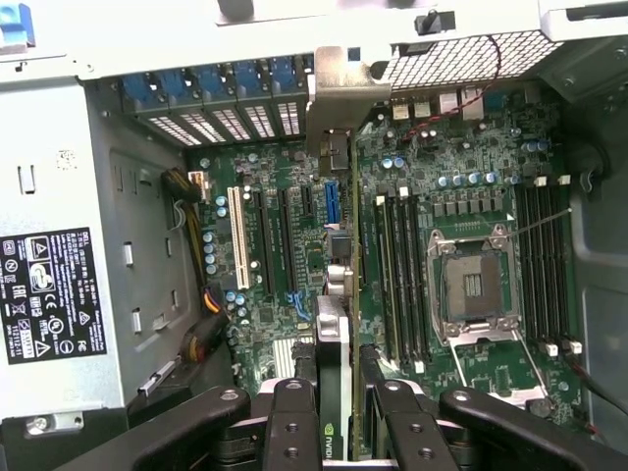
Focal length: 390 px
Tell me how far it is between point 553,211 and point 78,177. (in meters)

~0.36 m

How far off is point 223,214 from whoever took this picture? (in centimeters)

~33 cm

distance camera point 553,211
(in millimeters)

~334 mm

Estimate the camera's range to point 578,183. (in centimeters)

~32 cm

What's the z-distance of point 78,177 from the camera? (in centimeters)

~19 cm

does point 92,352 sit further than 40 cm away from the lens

no

